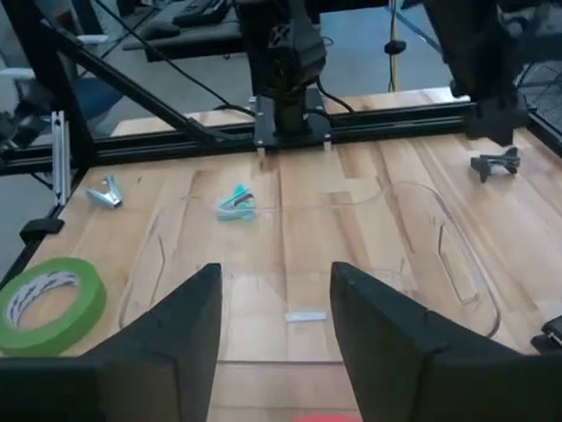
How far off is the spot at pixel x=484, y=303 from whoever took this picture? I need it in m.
0.384
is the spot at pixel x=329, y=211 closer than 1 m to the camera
yes
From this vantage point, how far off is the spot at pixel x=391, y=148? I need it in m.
0.620
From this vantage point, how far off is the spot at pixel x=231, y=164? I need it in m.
0.618
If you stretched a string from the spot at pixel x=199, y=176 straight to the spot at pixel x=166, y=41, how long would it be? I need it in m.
0.674
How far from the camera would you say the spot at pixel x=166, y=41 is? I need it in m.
1.071
